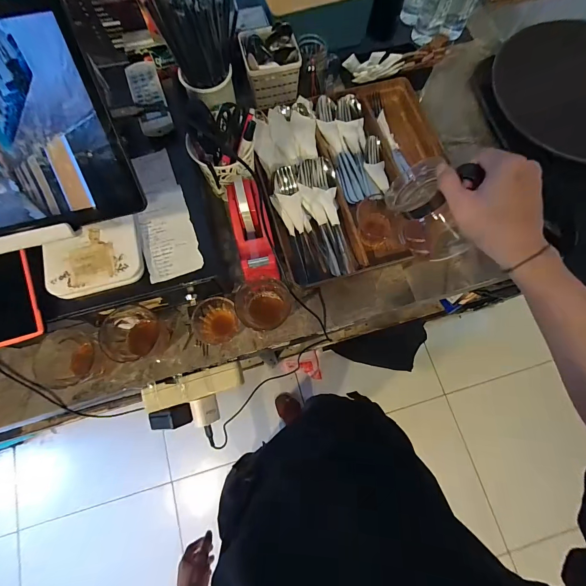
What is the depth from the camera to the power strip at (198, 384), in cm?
49.5
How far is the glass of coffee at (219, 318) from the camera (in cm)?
46.6
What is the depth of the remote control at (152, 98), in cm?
47.4
